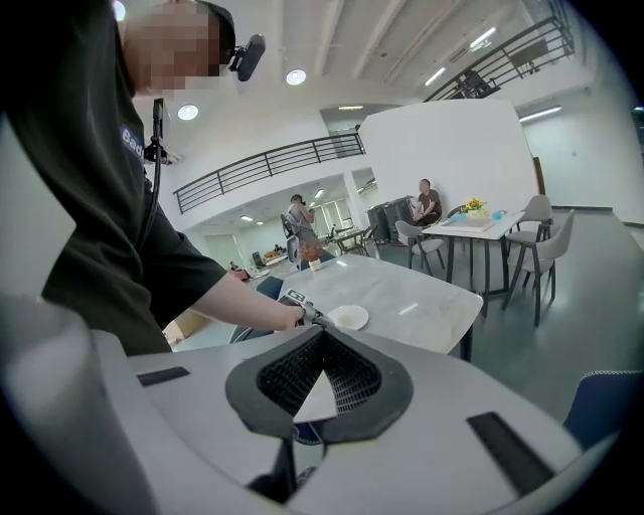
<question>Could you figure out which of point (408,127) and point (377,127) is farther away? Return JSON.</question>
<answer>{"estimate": "point (377,127)"}</answer>
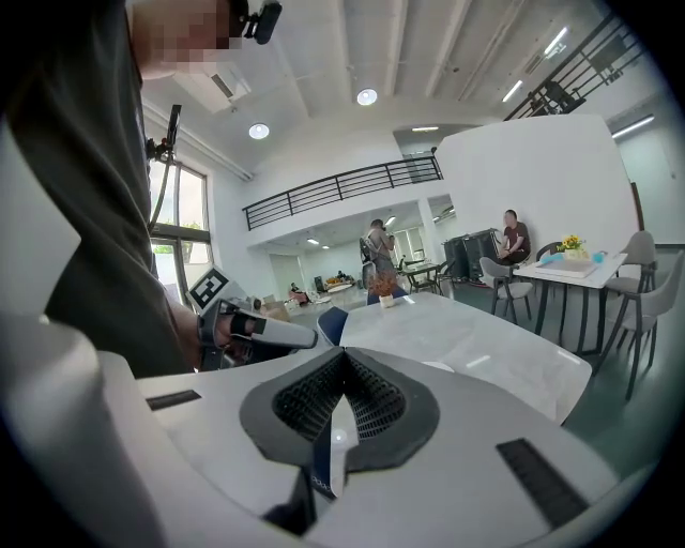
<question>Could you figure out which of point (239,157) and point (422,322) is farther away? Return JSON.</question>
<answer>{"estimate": "point (239,157)"}</answer>
